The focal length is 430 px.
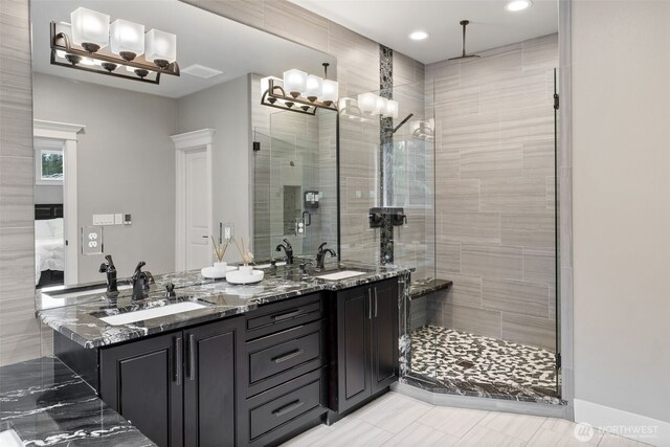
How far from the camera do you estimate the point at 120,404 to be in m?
1.76

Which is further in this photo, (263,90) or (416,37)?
(416,37)

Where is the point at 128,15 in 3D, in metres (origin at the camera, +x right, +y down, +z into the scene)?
(-1.12, -1.13, 2.36)

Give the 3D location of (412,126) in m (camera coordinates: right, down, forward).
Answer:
(0.66, -0.82, 3.68)

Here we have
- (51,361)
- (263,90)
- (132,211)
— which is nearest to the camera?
(51,361)

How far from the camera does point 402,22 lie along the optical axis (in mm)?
3629

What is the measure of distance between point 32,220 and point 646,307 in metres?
3.29

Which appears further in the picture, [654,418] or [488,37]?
[488,37]

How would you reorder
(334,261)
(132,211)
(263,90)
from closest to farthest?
(132,211) → (263,90) → (334,261)

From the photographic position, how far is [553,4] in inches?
131

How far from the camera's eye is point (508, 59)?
4176 millimetres

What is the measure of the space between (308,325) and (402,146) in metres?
1.81

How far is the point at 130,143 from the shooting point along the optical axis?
2396 millimetres

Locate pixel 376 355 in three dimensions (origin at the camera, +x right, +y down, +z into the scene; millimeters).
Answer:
(293, 933, 3076)

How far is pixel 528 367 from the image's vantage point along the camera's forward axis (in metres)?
3.54

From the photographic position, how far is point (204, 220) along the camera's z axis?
8.95ft

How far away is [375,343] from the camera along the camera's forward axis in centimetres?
307

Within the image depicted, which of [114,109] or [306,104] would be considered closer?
[114,109]

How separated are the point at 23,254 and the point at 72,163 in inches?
19.4

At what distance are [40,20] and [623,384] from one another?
12.1 ft

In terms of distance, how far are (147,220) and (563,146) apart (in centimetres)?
257

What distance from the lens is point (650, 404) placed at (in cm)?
251

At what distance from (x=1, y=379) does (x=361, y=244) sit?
2649 millimetres
